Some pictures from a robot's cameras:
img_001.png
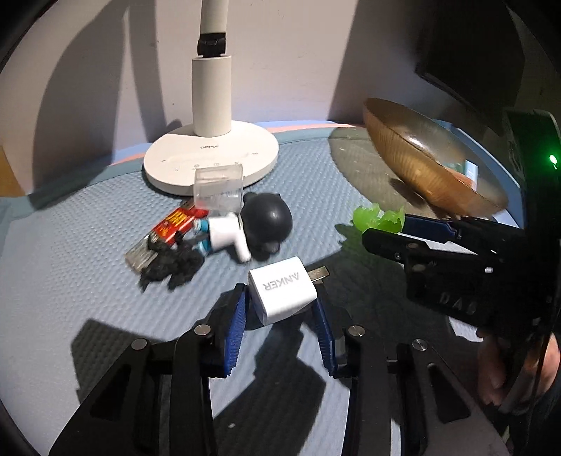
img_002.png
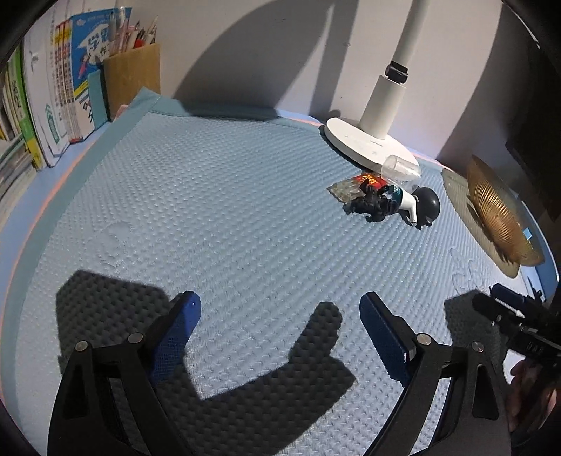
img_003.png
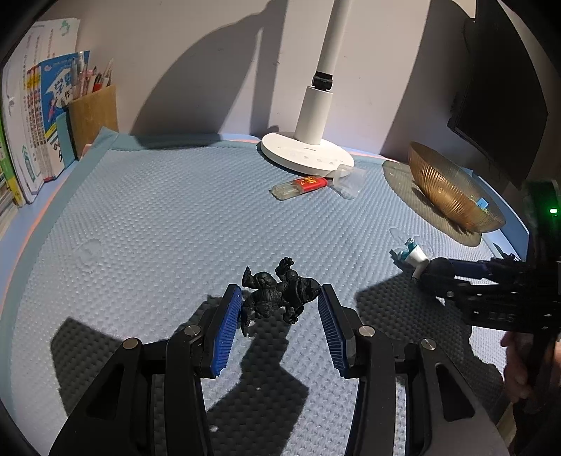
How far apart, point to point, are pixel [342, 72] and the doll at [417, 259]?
Looks like 37.2 cm.
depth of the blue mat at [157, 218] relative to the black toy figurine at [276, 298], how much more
It's 6.7 cm deeper.
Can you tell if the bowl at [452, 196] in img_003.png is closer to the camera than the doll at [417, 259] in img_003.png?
no
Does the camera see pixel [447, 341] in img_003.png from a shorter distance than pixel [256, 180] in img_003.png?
yes
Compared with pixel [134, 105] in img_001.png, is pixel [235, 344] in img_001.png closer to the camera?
yes
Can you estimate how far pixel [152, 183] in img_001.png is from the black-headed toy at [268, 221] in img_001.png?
Around 13.4 cm, point to point.
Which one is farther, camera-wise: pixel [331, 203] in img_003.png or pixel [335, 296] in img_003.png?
Pixel [331, 203] in img_003.png is further.
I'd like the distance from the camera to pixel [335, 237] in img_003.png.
Around 21.4 cm.
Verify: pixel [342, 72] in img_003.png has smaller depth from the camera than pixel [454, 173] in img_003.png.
yes
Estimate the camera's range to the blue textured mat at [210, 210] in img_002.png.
Somewhere near 15.8 cm.
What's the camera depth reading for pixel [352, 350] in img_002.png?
It's about 11.4 cm away.
